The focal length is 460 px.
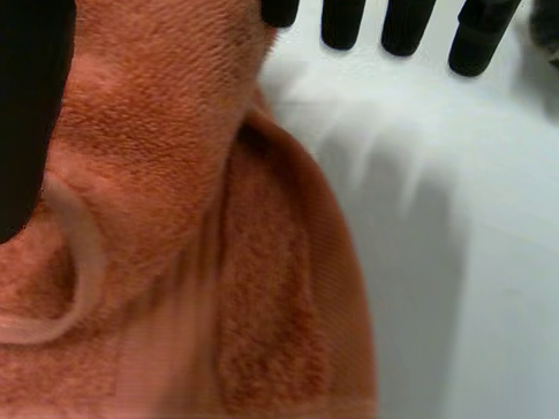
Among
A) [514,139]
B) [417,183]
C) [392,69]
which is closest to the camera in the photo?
[417,183]

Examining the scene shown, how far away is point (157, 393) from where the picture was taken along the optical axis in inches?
4.93

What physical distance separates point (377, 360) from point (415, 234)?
5.8 cm

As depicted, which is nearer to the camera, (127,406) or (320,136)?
(127,406)

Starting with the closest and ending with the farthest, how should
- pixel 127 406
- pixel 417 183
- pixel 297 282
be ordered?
pixel 127 406
pixel 297 282
pixel 417 183

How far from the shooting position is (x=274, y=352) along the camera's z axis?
0.440 ft

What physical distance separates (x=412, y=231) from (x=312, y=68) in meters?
0.137

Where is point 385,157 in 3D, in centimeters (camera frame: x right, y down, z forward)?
(5.0, -2.5, 21.6)

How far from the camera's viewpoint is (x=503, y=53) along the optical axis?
0.330 meters

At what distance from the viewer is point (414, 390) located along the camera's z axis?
135 mm

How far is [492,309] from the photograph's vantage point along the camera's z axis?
15.8 centimetres

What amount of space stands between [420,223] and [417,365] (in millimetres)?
61

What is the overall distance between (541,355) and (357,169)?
0.323 ft

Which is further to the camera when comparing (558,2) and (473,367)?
(558,2)

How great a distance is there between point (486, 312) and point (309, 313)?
0.063 metres

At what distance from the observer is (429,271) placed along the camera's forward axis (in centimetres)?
16.6

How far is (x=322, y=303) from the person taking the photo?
0.144 metres

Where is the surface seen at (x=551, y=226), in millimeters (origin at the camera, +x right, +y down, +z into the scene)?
(114, 7, 194)

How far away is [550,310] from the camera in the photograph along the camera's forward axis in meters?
0.162

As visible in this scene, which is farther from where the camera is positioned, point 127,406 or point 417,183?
point 417,183

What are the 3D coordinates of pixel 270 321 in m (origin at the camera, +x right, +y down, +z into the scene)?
(-0.003, 0.034, 0.139)

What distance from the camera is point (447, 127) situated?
0.243m

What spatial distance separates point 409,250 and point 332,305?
0.145 feet
